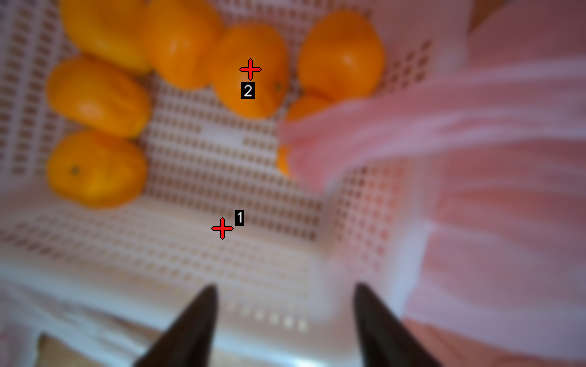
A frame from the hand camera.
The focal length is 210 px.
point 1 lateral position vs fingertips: left 7 cm
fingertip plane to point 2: 12 cm
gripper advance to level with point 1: 12 cm
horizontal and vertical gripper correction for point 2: left 3 cm and up 9 cm
